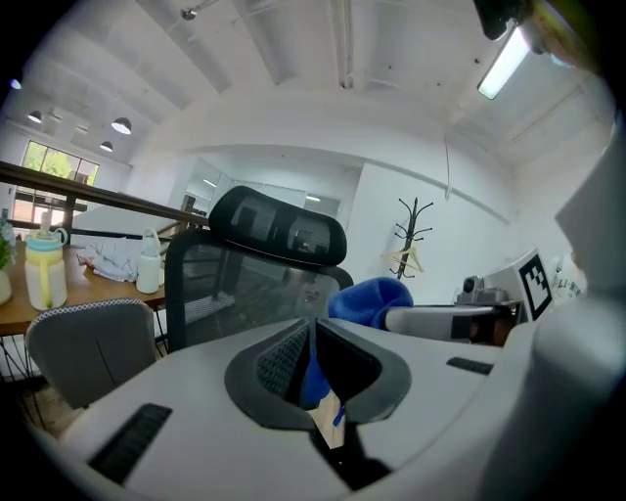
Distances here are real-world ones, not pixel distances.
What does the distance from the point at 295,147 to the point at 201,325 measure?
6.444 ft

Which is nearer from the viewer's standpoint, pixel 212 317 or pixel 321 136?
pixel 212 317

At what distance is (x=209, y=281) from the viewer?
0.307 metres

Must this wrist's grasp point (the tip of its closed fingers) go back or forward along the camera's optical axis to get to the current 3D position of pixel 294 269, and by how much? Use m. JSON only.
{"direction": "forward", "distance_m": 0.299}

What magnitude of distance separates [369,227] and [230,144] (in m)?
2.283

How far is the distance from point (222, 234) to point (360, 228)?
138.3 centimetres

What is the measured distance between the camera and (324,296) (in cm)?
43.9

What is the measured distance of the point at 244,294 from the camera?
34.3cm

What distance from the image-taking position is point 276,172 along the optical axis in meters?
3.450

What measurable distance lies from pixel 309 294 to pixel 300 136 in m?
1.934

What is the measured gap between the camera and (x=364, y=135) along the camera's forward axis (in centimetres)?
145.9

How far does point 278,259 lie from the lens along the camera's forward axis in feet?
1.268

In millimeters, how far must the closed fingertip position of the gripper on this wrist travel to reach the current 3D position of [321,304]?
345

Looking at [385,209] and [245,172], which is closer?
[385,209]

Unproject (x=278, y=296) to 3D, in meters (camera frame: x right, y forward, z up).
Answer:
(-0.088, 0.382, -0.131)

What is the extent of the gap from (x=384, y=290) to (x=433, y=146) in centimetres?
226.5

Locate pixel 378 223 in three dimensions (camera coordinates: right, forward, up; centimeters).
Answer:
(69.2, 144.2, 24.9)

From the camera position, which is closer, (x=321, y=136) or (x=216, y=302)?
(x=216, y=302)

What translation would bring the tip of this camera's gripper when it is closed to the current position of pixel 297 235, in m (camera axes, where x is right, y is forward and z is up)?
(-0.044, 0.293, 0.087)

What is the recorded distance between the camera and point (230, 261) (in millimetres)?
336

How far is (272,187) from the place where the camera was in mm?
3727

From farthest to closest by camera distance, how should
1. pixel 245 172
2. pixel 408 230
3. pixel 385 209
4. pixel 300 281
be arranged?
pixel 245 172
pixel 385 209
pixel 408 230
pixel 300 281

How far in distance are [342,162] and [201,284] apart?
75.63 inches

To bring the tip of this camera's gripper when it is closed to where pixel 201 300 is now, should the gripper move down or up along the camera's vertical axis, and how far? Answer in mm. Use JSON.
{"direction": "down", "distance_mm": 73}

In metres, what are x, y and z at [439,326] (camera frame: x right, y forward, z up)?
(0.105, 0.090, -0.065)

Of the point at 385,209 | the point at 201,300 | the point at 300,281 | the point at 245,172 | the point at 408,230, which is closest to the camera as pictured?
the point at 201,300

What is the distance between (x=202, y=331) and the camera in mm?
279
